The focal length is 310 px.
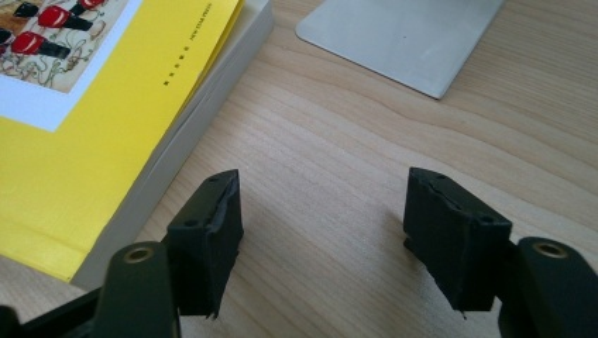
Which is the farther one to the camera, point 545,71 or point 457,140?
point 545,71

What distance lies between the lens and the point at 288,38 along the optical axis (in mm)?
161

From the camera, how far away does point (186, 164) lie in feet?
0.397

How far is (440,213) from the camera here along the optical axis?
0.236 ft

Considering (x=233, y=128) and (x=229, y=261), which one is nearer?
(x=229, y=261)

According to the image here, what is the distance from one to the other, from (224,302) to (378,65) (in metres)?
0.123

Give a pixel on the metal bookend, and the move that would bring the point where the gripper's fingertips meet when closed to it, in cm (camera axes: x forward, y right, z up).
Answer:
(401, 35), offset (4.7, 4.5, 7.6)

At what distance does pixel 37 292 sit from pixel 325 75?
136 millimetres

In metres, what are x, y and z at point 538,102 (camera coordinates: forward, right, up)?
(0.137, 0.108, 0.030)

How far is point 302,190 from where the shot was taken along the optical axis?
115mm

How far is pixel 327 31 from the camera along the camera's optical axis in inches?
6.40

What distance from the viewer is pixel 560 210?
0.361ft

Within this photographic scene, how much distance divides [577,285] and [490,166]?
0.076 metres

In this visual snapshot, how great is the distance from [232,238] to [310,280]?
0.033m

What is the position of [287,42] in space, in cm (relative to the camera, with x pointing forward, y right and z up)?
(15.9, -0.6, 6.6)

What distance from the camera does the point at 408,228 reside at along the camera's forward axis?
100mm

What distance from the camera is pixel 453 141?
0.414 ft

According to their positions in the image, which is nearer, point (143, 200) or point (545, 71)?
point (143, 200)
